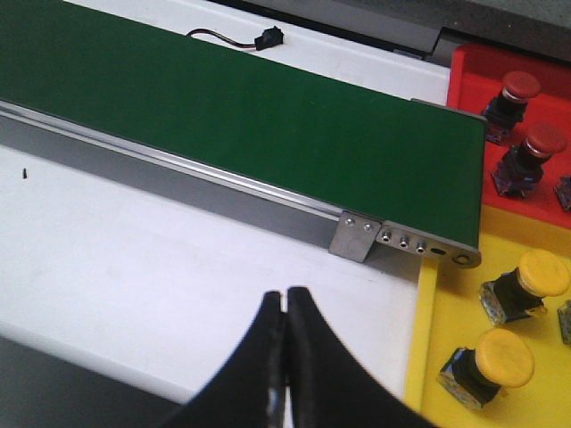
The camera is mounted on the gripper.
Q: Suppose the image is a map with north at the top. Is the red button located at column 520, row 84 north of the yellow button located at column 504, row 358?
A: yes
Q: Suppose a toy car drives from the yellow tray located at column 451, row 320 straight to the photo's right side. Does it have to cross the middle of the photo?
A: no
